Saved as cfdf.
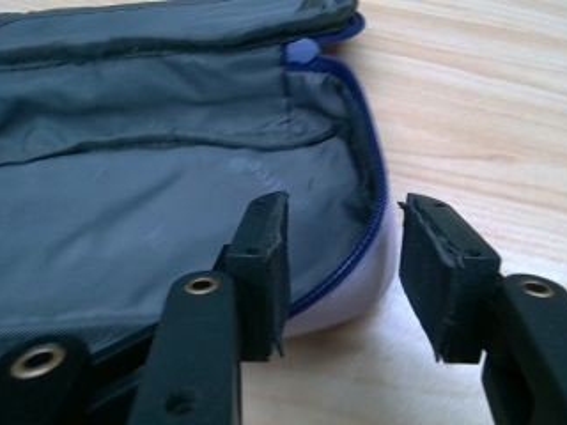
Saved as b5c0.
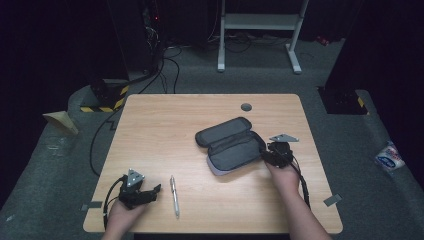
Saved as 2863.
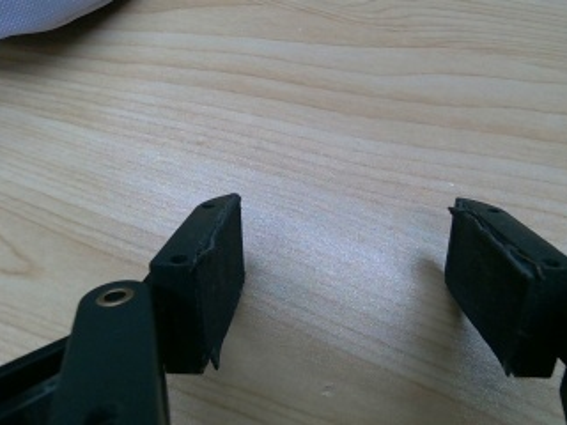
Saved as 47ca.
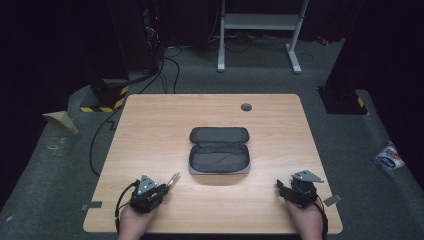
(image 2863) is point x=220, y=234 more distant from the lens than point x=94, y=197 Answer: nope
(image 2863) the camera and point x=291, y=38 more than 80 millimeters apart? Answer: yep
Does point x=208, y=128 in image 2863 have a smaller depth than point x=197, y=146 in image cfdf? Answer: yep
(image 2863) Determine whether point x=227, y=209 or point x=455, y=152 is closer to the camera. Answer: point x=227, y=209
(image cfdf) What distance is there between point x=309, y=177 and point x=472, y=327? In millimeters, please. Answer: 110 millimeters
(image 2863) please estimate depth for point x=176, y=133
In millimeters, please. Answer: 134 millimeters
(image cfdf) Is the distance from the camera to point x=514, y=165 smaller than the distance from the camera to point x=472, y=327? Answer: nope
